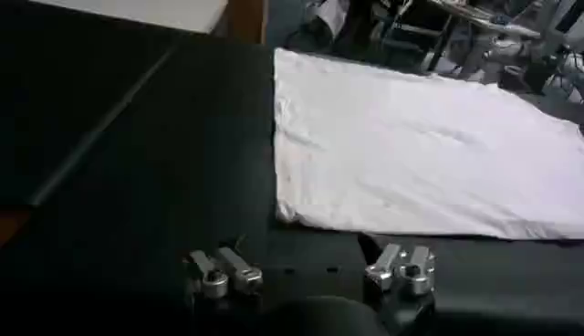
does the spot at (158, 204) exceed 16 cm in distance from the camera yes
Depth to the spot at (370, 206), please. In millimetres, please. 330 mm
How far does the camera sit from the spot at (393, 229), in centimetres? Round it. 31 cm
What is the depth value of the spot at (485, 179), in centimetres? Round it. 40 cm
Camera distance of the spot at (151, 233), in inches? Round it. 10 in
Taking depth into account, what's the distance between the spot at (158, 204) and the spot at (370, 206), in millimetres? 218 mm
